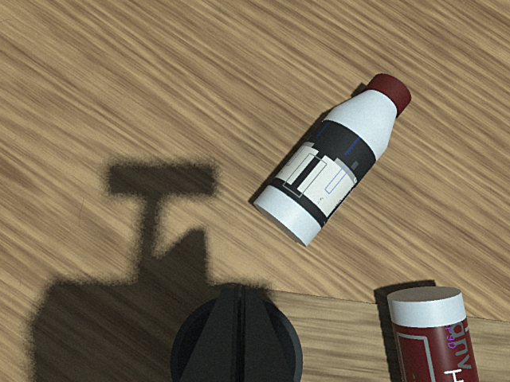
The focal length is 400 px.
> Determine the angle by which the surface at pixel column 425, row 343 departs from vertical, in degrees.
56
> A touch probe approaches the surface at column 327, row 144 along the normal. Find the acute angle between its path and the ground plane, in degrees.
62
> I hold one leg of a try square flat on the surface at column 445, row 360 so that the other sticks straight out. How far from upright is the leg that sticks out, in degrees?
11
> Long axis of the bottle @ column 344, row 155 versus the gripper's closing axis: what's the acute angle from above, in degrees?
51
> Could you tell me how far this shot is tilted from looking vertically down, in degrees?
7
